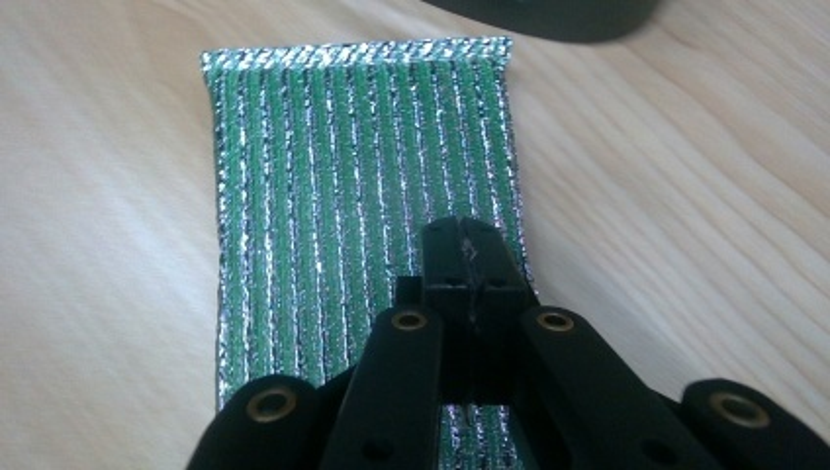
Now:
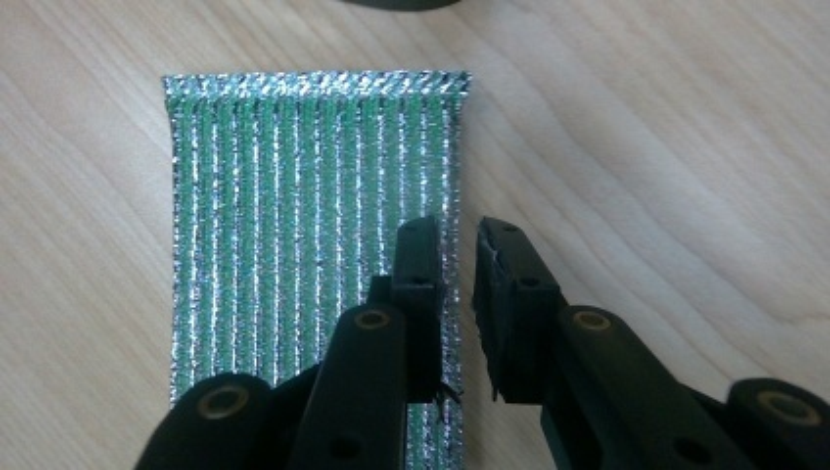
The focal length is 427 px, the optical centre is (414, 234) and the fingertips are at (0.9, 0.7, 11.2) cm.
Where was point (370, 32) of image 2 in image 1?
[551, 62]
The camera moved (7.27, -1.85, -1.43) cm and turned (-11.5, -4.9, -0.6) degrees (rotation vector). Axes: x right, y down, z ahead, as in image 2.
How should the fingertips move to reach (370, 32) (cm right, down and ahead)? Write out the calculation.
Match in image 1: (551, 62)
Lens distortion: small
With the camera's turn undone = (551, 62) rotated by (11.5, 4.9, 0.6) degrees = (614, -55)
Parallax in x = 614 - 370 = 244 px
Pixels from centre = 614 - 414 = 200 px
Depth = (focal length * move right - pixels from centre * move ahead) / parallax = (427 * 7.27 - 200 * (-1.43)) / 244 = (3104.29 - (-286)) / 244 = 3390.29 / 244 = 13.9 cm
Right of the camera = (x - centre x) * depth / focal length = (370 - 414) * 13.9 / 427 = -1.4 cm
Down from the camera = (y - centre y) * depth / focal length = (32 - 234) * 13.9 / 427 = -6.6 cm
Offset = (right, down, depth) - fingertips = (-1.4, -6.6, 13.9) - (0.9, 0.7, 11.2) = (-2.3, -7.3, 2.7) cm
Between the fingers? no
